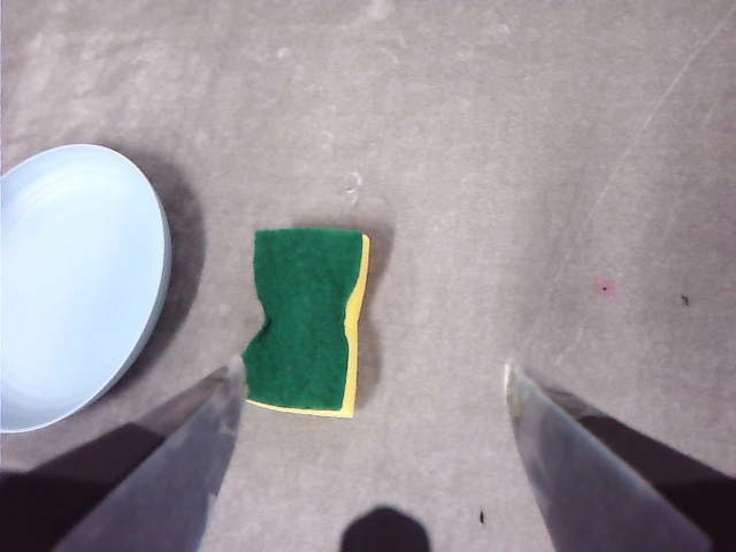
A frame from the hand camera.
Q: Is the plate at (85, 229) positioned on the left of my jaws? True or false?
A: true
Q: Which horizontal direction in the frame leads the plate at (85, 229) to the sponge?
A: right
Q: Would the fingertips end up beyond the sponge if the gripper moved forward exactly 300 mm? True or false?
A: true
Q: The sponge remains still. In the picture, must the plate at (85, 229) travel down or up to get to it?
A: down
